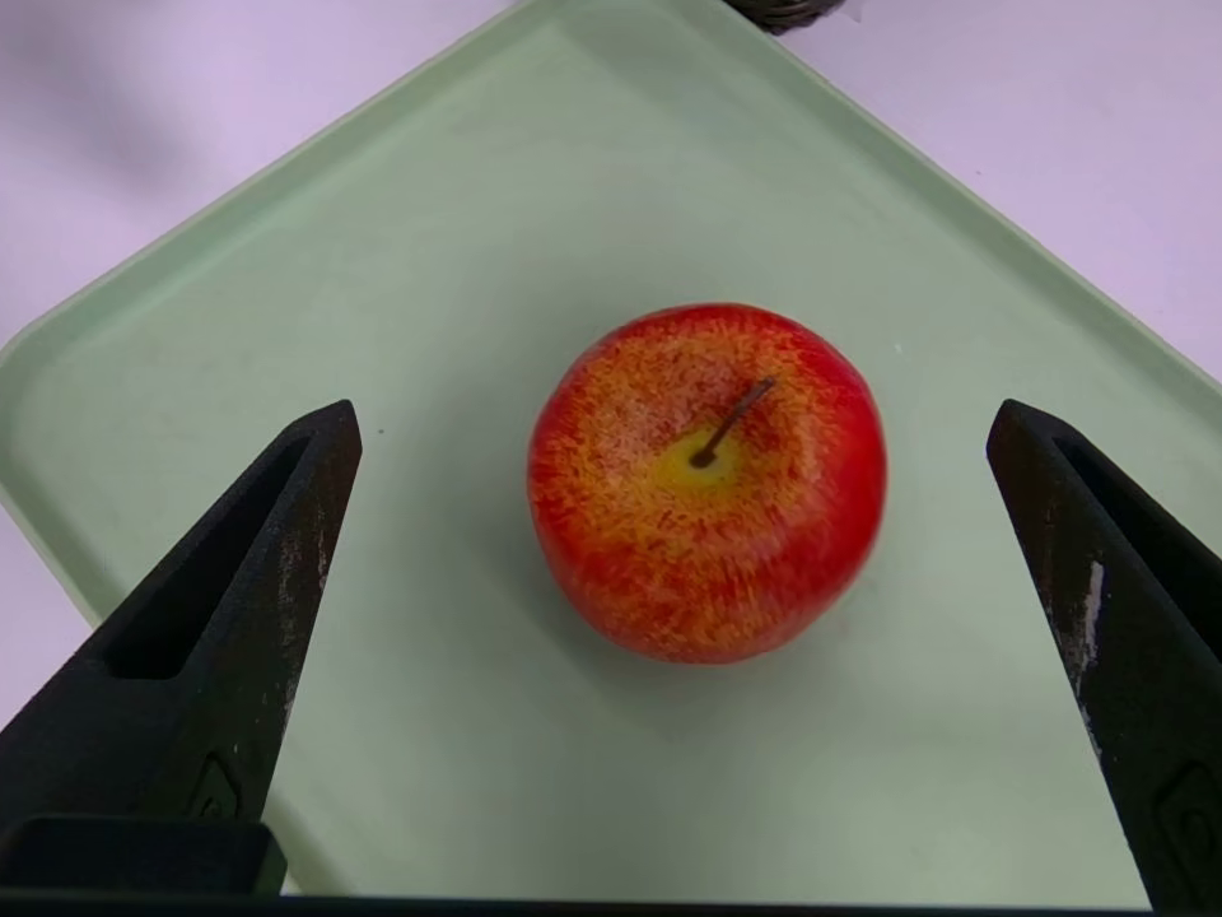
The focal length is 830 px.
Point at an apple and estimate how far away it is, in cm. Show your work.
Location: (709, 450)
Endpoints: (527, 483), (885, 483)
Size in pixels = 885 - 527 = 358 px
Physical size ≈ 7.1 cm
Distance from the camera = focal length * physical size / size in pixels = 830 * 7.1 / 358 = 16.5 cm
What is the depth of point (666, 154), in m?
0.27
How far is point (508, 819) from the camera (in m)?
0.20
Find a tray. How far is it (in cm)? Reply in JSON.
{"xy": [612, 167], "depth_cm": 27.2}
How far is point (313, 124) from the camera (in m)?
0.28
